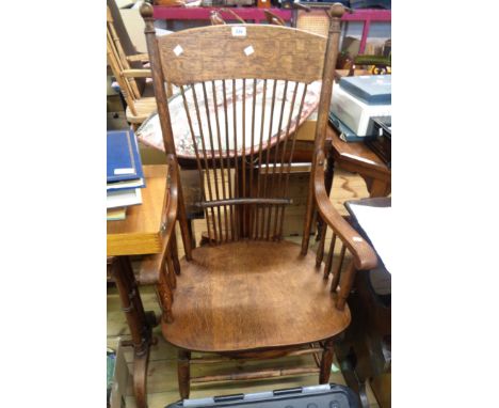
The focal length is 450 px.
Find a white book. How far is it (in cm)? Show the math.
Location: (126, 184)
Edges: (107, 187), (143, 182)
Span in the image = √((143 − 107)² + (187 − 182)²) = 36 px
Physical span ≈ 10.1 cm
Depth = focal length × physical span / span in the image = 450 × 10.1 / 36 = 126.2 cm
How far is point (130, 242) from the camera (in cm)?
125.7
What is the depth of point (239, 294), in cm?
154.6
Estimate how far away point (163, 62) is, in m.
1.428
